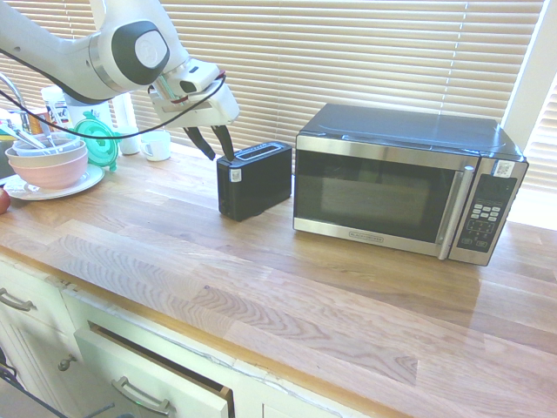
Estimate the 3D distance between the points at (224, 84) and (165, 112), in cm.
16.5
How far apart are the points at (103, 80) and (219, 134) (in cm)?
23.2
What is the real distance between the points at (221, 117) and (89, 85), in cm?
21.9
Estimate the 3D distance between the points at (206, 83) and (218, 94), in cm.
2.7
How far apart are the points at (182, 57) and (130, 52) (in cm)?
12.4
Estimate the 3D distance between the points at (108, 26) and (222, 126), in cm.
25.0
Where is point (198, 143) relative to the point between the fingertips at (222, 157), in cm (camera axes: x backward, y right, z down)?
1.7, -4.9, -2.8
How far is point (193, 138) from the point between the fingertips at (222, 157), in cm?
7.4
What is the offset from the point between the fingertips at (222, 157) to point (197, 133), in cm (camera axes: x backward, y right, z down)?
2.7, -5.0, -4.7
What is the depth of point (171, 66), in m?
0.59
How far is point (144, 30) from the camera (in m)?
0.50
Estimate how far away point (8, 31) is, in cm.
44.8
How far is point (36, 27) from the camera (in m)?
0.49
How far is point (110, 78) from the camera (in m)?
0.52
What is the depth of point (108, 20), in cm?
50.6
